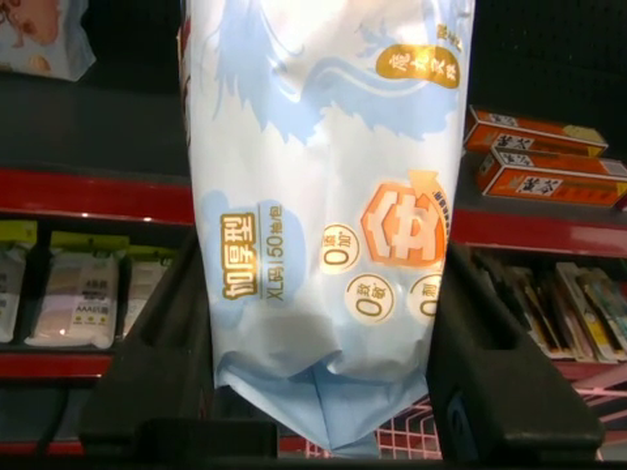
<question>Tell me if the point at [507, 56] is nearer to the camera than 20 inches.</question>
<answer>no</answer>
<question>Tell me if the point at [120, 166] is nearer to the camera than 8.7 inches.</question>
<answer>no</answer>
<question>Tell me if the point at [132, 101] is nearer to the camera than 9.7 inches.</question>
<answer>no</answer>
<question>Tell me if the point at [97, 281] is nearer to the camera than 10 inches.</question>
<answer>no</answer>
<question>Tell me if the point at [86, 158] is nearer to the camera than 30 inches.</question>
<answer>yes</answer>
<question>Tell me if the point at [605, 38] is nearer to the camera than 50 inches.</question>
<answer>yes</answer>
